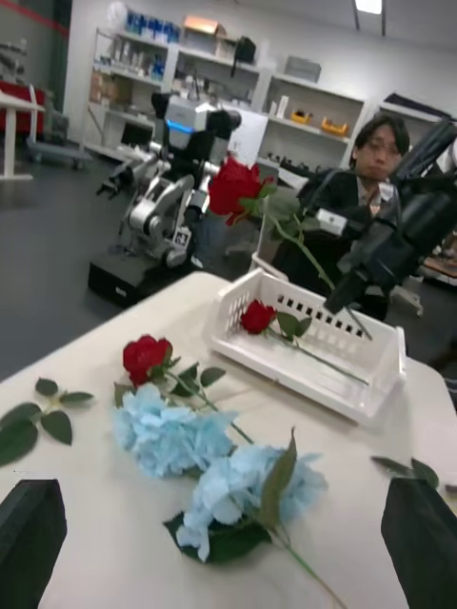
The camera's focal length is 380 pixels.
| point (278, 564) range from camera | 41 centimetres |
| the red flower @ (235, 187) z distance from camera | 51 centimetres |
| distance from camera to point (234, 96) | 518 centimetres |
| point (107, 476) depth value | 45 centimetres |
| point (188, 148) range from camera | 206 centimetres |
| point-to-point distance the red flower @ (235, 187)–point (188, 148) | 172 centimetres |
| point (406, 20) to point (234, 96) straight line | 219 centimetres |
